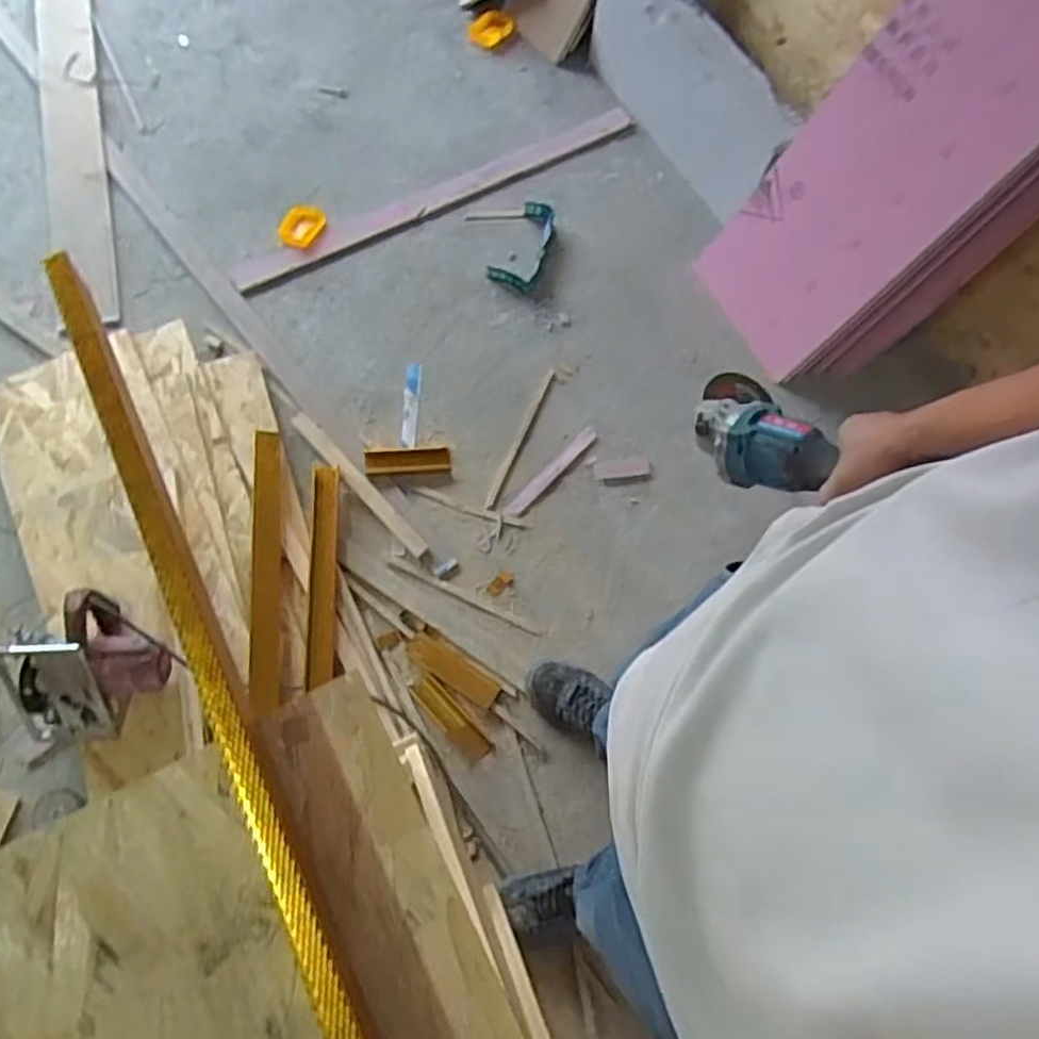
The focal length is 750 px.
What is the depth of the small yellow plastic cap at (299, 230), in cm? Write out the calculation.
Opposite edges: (278, 227), (327, 227)
Actual size ≈ 10.5 cm
Size in the image = 327 - 278 = 49 px
Distance from the camera = focal length · actual size / size in the image = 750 · 10.5 / 49 = 160.7 cm
